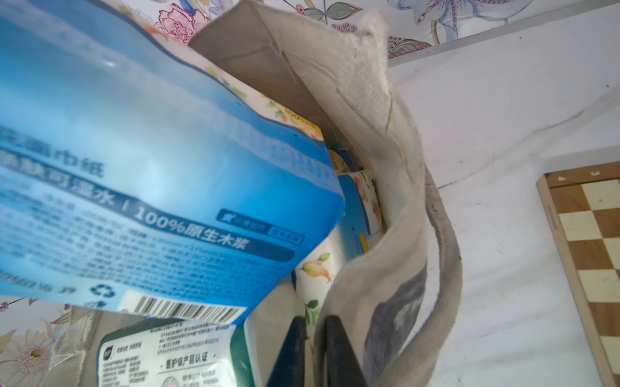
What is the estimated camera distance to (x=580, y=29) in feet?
1.01

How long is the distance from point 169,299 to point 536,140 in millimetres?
401

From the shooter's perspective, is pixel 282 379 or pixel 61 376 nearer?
pixel 282 379

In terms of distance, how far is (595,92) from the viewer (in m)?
0.28

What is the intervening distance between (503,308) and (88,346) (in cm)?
40.4

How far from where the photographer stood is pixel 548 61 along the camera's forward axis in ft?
1.03

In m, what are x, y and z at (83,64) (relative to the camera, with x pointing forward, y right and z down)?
(0.063, -0.057, -0.030)

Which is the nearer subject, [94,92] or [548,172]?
[94,92]

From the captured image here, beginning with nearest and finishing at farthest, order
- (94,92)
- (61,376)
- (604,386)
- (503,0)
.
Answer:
1. (94,92)
2. (61,376)
3. (604,386)
4. (503,0)

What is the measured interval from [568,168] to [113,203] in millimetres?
409

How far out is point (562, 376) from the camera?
237 millimetres

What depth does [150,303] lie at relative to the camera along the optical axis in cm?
8.7

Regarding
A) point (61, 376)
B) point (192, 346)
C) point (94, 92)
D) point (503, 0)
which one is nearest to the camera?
point (94, 92)

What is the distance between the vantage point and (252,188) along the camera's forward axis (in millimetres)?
80

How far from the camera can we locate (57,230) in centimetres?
7.2

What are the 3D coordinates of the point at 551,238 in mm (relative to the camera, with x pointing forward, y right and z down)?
(268, 266, 47)

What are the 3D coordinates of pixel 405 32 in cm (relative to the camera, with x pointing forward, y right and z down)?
(41.9, 16.5, -25.8)

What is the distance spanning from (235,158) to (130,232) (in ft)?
0.13

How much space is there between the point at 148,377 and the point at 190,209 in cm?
12.0

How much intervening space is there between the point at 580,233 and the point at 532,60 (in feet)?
0.73

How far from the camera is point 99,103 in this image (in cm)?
6.3

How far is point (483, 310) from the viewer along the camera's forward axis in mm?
279
